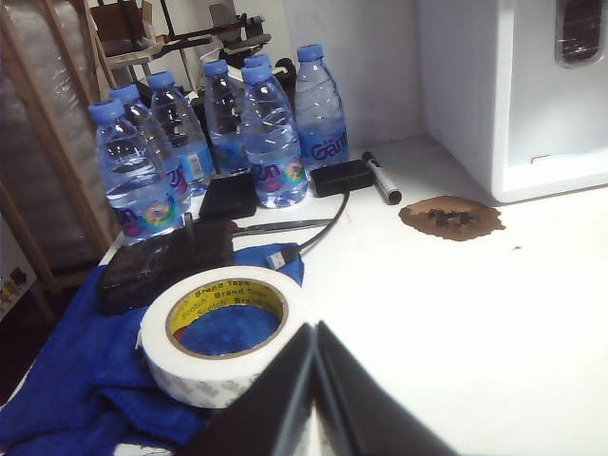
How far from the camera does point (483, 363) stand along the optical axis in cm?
28.6

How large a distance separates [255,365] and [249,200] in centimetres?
30.9

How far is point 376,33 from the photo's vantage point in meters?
0.59

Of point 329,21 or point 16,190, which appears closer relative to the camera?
point 329,21

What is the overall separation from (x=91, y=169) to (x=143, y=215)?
5.288 feet

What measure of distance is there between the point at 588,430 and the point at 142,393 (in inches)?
10.61

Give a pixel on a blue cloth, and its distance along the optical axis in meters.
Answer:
(71, 381), 0.316 meters

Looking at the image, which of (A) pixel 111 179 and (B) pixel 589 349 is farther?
(A) pixel 111 179

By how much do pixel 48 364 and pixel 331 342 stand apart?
0.35 meters

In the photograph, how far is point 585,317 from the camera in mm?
302

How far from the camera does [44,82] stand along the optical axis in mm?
1653

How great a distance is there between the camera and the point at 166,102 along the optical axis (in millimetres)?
578

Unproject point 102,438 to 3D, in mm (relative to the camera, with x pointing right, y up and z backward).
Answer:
(-135, -135, -278)

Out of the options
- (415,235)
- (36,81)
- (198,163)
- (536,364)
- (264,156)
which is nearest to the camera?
(536,364)

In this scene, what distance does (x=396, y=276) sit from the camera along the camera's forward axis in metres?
0.38

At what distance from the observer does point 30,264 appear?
1.79 meters

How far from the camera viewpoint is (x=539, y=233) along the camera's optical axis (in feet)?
1.29

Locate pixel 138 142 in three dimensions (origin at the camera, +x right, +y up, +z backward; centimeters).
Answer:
(-18.6, 9.2, -46.2)
